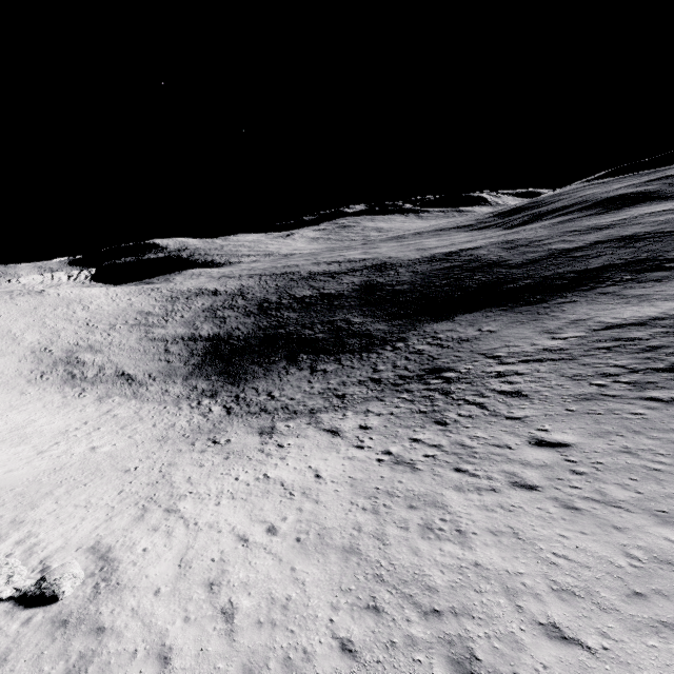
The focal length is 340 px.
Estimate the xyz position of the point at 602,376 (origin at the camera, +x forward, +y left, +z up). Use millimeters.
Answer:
(17969, -14178, -2106)

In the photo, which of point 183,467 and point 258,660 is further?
point 183,467

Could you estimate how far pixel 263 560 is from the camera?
10.3m

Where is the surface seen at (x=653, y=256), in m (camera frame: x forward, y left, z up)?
(36.62, -34.39, 8.76)

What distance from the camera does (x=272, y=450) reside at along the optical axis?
68.6 feet

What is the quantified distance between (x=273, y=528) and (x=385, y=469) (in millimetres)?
5368

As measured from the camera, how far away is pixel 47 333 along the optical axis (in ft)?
185

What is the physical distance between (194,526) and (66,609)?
14.1ft

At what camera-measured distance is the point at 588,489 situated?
34.2 ft

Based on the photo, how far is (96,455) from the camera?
25.3 meters

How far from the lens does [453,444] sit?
51.0 feet

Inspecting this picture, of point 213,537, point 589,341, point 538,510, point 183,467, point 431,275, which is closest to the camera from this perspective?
point 538,510

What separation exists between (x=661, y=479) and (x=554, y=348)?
620 inches

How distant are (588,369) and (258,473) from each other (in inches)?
762

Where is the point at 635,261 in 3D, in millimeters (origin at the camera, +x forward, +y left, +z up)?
(36875, -32669, 8239)

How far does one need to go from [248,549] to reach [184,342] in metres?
51.9

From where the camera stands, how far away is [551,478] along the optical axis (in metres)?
11.4

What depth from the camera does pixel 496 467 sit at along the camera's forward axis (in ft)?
42.2

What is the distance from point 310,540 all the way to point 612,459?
10.5m

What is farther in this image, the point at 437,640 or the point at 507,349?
the point at 507,349

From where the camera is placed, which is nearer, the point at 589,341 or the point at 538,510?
the point at 538,510

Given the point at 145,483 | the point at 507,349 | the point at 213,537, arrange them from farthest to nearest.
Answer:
the point at 507,349 → the point at 145,483 → the point at 213,537

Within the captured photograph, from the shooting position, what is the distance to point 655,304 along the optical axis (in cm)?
2561
